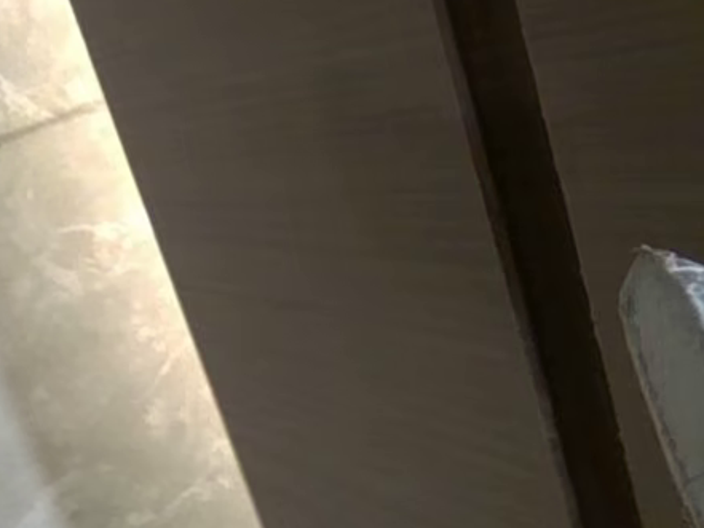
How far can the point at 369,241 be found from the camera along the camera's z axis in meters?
0.388

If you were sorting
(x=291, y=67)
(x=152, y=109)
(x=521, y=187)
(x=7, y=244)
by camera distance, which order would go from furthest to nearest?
(x=7, y=244) → (x=152, y=109) → (x=291, y=67) → (x=521, y=187)

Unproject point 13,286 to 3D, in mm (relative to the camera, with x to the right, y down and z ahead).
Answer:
(-240, 16, 714)

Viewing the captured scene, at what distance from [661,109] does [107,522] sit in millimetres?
606

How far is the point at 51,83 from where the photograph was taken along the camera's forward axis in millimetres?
728

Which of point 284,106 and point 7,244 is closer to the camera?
point 284,106

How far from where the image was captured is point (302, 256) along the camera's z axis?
17.02 inches

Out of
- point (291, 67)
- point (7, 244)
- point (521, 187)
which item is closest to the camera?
point (521, 187)

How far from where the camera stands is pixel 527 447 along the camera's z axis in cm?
36.2

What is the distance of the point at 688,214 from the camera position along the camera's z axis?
0.264 metres

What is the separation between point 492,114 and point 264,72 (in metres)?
0.120

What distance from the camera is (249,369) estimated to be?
520mm

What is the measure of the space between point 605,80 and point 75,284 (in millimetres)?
544

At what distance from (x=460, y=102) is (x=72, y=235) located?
1.586ft

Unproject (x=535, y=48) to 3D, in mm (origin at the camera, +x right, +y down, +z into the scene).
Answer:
(46, -55, 283)

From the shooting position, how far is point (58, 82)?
0.730m

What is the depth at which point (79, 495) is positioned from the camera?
74.5 centimetres

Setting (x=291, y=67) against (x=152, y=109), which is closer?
(x=291, y=67)

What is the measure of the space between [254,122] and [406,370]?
0.380ft

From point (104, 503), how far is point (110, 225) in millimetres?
209

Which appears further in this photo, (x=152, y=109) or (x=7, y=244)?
(x=7, y=244)

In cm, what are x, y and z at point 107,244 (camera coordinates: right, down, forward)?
(-18.0, -1.3, 75.5)

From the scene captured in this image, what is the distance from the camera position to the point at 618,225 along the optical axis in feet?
0.933
